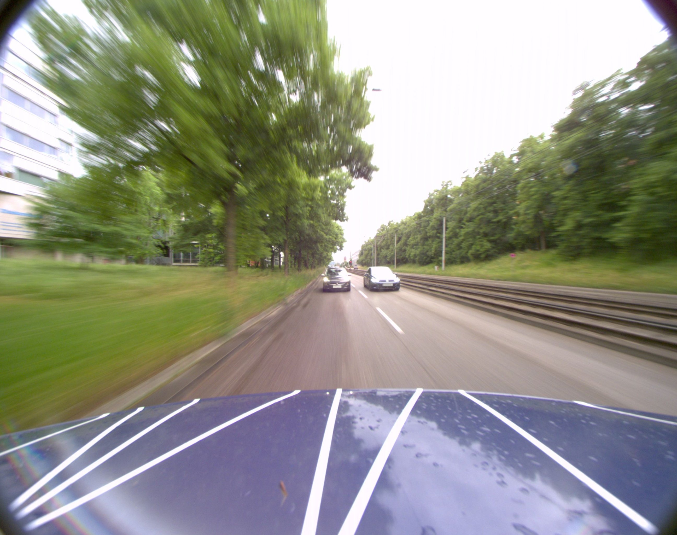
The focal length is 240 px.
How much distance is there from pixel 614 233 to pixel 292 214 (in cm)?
2421

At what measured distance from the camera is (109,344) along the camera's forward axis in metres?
2.81

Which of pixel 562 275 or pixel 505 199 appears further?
pixel 505 199

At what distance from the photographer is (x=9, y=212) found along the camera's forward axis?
22.0m

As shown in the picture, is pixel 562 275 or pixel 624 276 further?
pixel 562 275

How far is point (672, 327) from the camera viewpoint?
6376 millimetres

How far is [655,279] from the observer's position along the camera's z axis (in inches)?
587

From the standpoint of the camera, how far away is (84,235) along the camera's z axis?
13.1 m

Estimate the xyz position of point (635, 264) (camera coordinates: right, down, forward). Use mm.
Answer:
(21597, -424, 17361)

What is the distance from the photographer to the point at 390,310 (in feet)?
28.6

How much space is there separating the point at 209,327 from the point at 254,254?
6449 mm

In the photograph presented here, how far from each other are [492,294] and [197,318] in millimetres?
14429

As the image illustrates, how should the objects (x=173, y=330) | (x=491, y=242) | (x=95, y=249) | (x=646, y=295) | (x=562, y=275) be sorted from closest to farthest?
(x=173, y=330)
(x=95, y=249)
(x=646, y=295)
(x=562, y=275)
(x=491, y=242)

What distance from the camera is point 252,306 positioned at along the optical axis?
688cm

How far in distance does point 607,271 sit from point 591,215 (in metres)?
5.14

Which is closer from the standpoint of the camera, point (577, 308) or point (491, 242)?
point (577, 308)

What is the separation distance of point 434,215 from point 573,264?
1232 inches

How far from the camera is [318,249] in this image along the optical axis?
1532 inches

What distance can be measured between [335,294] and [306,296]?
1.76 m

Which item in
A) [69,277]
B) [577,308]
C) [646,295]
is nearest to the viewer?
[577,308]

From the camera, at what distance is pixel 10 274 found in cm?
998

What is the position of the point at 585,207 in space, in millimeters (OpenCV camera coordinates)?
(21415, -5446, 20691)

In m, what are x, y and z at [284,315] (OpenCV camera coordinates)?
(-1.89, 1.55, 8.10)
